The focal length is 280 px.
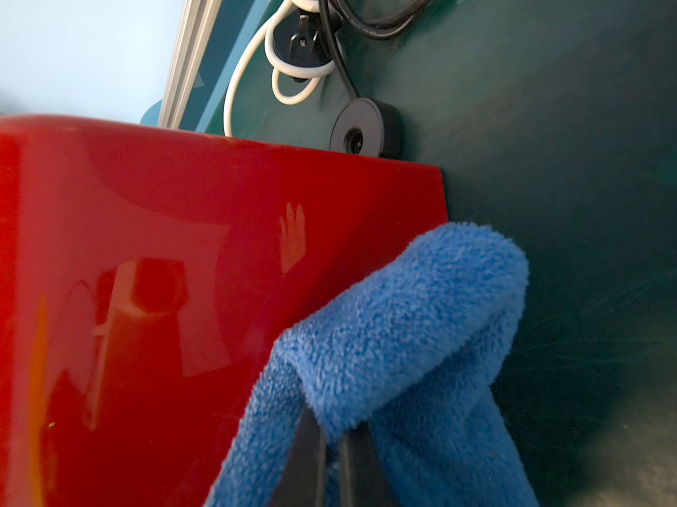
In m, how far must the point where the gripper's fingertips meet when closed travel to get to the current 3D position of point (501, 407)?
0.102

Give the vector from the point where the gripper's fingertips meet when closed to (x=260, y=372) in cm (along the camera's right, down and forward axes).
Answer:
(-2.3, -1.0, 0.1)

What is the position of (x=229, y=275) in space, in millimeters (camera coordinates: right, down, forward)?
(-37, 7, 94)

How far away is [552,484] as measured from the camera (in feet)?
0.436

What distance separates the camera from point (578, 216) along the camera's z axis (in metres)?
0.123

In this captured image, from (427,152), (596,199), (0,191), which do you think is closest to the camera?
(0,191)

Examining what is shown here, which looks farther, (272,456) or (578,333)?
(578,333)

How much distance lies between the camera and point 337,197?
12.1 centimetres

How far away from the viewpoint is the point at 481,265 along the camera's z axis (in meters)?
0.080

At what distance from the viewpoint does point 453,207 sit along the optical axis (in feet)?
0.539

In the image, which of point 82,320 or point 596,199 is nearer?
point 82,320

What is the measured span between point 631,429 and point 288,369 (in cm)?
13.1

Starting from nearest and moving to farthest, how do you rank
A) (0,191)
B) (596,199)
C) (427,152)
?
(0,191) → (596,199) → (427,152)

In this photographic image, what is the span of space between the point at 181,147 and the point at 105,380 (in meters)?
0.067

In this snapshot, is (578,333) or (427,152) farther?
(427,152)

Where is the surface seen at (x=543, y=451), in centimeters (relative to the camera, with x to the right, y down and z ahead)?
(9.2, 8.3, 13.5)

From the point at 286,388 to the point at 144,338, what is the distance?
0.142 feet

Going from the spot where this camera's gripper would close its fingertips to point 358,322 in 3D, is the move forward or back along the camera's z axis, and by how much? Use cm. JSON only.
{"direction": "back", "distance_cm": 1.7}

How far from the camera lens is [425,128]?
0.579 ft

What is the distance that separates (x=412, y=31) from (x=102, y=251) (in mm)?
204

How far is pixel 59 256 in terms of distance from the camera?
0.237 ft

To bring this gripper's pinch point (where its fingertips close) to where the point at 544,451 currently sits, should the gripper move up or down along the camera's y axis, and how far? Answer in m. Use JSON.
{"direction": "down", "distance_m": 0.035}

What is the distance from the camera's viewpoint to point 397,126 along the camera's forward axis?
0.186 metres

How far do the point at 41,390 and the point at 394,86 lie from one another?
0.715ft

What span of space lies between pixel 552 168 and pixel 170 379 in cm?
16.7

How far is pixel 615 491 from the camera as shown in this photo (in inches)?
4.64

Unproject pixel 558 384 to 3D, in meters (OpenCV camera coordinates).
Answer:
(0.095, 0.053, 0.131)
